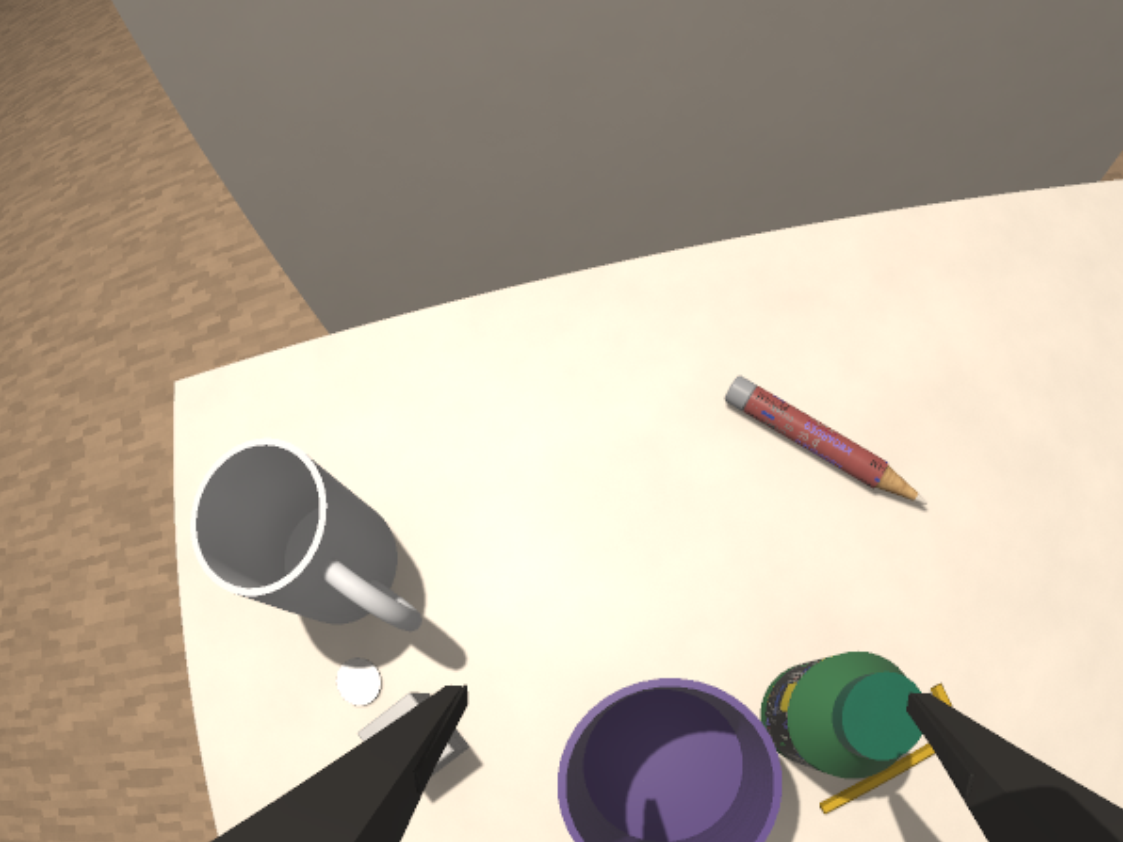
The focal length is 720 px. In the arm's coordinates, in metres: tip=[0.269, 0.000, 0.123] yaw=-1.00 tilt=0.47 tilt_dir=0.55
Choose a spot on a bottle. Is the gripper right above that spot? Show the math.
Bottle: at (841, 714)
Spot straight below the gripper: (664, 702)
Gap right in the picture ≈ 0.054 m
Gap up in the picture ≈ -0.004 m
Picture right, in the arm's axes = (cos(yaw), sin(yaw)) = (cos(-1.00), sin(-1.00)) = (0.540, -0.841)
Picture up, in the arm's axes = (-sin(yaw), cos(yaw)) = (0.841, 0.540)
Move = gap right × picture right + gap up × picture up = 0.054 × (0.540, -0.841) + (-0.004) × (0.841, 0.540) = (0.026, -0.048) m
Goal = tip + move = (0.269, 0.000) + (0.026, -0.048) = (0.295, -0.048) m
Distance to move = √(0.026² + (-0.048)²) = 0.055 m
Lined up (within 0.02 m)? 0.055 ≥ 0.02, so no
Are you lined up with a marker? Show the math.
Marker: at (818, 437)
Spot straight below the gripper: (664, 702)
Gap right in the picture ≈ 0.074 m
Gap up in the picture ≈ 0.128 m
Picture right, in the arm's axes = (cos(yaw), sin(yaw)) = (cos(-1.00), sin(-1.00)) = (0.540, -0.841)
Picture up, in the arm's axes = (-sin(yaw), cos(yaw)) = (0.841, 0.540)
Move = gap right × picture right + gap up × picture up = 0.074 × (0.540, -0.841) + 0.128 × (0.841, 0.540) = (0.148, 0.007) m
Goal = tip + move = (0.269, 0.000) + (0.148, 0.007) = (0.417, 0.007) m
Distance to move = √(0.148² + 0.007²) = 0.148 m
Lined up (within 0.02 m)? 0.148 ≥ 0.02, so no
